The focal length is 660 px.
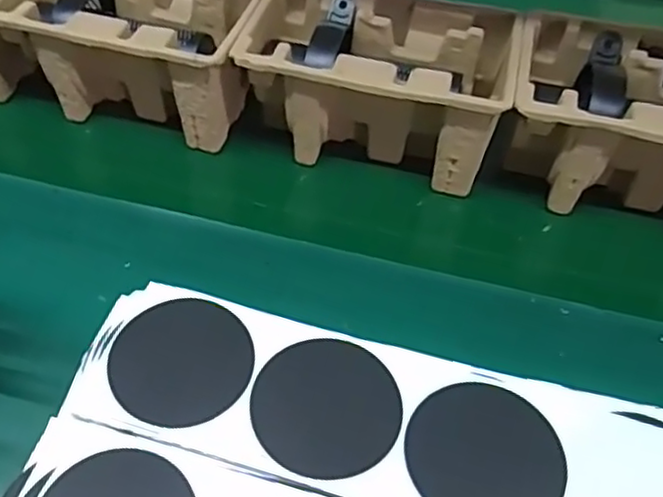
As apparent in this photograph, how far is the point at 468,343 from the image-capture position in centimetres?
53.3

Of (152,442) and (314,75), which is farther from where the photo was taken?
(314,75)

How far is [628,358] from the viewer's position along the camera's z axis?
0.494 meters

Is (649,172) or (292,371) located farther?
(649,172)

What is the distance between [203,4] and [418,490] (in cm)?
45.1

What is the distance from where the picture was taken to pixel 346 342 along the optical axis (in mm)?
451

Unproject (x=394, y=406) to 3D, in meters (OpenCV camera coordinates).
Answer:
(0.040, 0.101, 0.420)

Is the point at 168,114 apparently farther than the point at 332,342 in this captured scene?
Yes

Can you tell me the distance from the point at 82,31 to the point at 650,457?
0.519 meters

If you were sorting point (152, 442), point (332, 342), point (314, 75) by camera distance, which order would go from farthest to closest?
point (314, 75) > point (332, 342) > point (152, 442)

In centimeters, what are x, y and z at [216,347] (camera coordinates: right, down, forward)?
(-7.7, 6.7, 43.7)

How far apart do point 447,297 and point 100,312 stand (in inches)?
10.68

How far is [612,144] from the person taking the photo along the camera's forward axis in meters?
0.523

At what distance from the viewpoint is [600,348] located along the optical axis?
500 mm

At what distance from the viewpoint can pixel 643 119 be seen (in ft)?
1.642

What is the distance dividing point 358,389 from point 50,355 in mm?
216

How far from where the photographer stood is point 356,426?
412mm

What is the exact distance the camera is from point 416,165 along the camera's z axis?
0.609m

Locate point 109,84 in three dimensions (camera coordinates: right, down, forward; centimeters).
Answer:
(-21.4, -15.7, 62.6)

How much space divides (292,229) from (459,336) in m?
0.191

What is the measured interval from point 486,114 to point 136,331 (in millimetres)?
307

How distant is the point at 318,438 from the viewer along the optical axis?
1.332 feet

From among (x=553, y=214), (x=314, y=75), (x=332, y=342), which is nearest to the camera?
(x=332, y=342)
